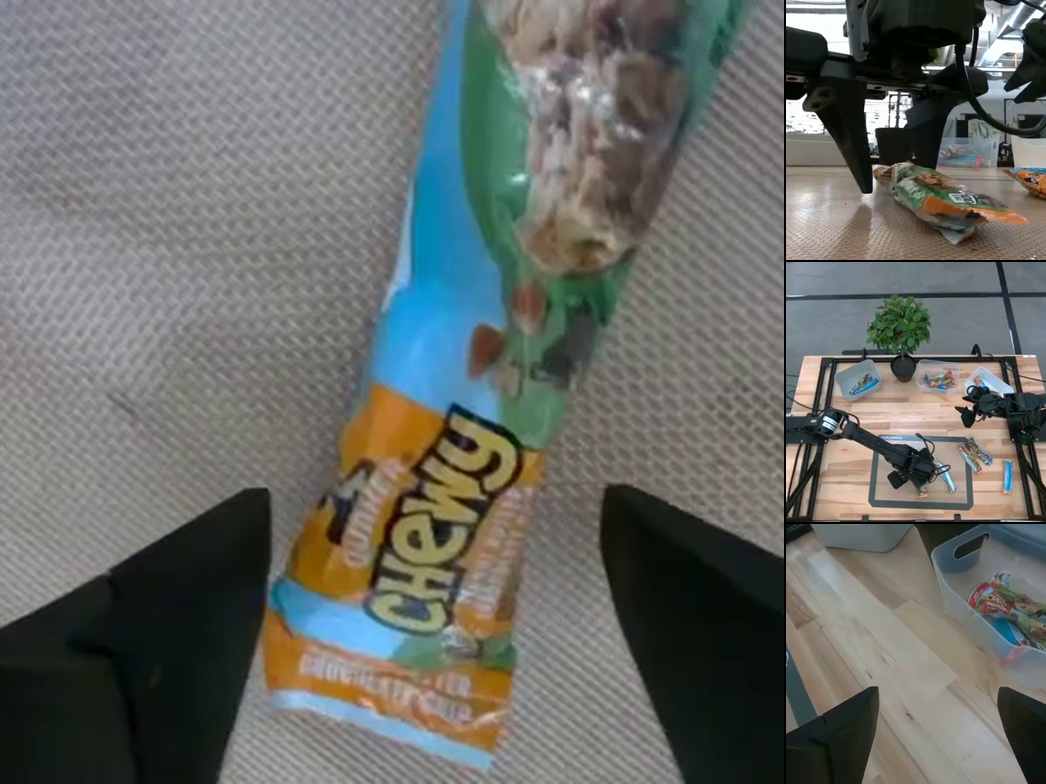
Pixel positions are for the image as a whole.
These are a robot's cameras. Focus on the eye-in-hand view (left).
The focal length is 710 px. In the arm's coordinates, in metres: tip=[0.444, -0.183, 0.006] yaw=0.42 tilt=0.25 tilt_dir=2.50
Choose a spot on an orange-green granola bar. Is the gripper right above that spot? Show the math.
Orange-green granola bar: pixel (515, 415)
Spot straight below the gripper: (442, 522)
Offset right in the picture ~ 0.009 m
Offset up in the picture ~ 0.019 m
Picture right, in the arm's axes = (cos(yaw), sin(yaw)) = (cos(0.42), sin(0.42)) = (0.913, 0.408)
Picture up, in the arm's axes = (-sin(yaw), cos(yaw)) = (-0.408, 0.913)
Move = offset right * picture right + offset up * picture up = 0.009 * (0.913, 0.408) + 0.019 * (-0.408, 0.913) = (0.000, 0.021) m
Goal = tip + move = (0.444, -0.183) + (0.000, 0.021) = (0.444, -0.162) m
Distance to move = sqrt(0.000**2 + 0.021**2) = 0.021 m
Lined up (within 0.02 m)? 0.021 >= 0.02, so no
